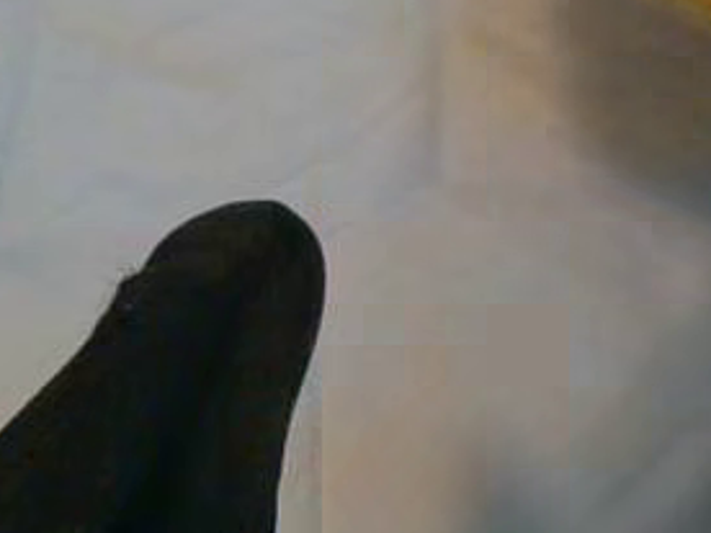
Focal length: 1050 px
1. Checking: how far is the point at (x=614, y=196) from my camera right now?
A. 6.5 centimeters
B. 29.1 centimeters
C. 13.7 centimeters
B. 29.1 centimeters
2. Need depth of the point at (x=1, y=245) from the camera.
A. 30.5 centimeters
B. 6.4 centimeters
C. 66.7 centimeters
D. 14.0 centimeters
A. 30.5 centimeters
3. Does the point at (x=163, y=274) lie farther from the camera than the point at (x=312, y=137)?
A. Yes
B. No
B. No
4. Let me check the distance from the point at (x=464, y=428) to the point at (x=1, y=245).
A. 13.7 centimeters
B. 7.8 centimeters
A. 13.7 centimeters
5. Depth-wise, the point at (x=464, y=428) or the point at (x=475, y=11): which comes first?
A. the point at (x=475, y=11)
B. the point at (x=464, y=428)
B. the point at (x=464, y=428)
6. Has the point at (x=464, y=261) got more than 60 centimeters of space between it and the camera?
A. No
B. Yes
A. No
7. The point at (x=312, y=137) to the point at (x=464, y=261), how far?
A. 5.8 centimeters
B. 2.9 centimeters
A. 5.8 centimeters
